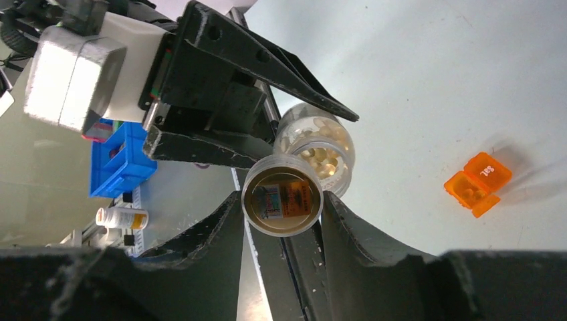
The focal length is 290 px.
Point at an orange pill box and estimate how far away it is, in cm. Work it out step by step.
Position in the image: (485, 175)
Opposite edges: (461, 203), (500, 163)
Size in pixels = sqrt((500 - 461)^2 + (203 - 163)^2) = 56 px
Actual size: about 5.7 cm
Distance = focal length * actual size / size in pixels = 290 * 5.7 / 56 = 29.5 cm
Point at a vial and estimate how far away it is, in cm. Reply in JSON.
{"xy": [115, 217], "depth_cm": 65.3}
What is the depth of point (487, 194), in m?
0.299
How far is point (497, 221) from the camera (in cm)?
31.1
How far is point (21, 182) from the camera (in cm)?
167.4
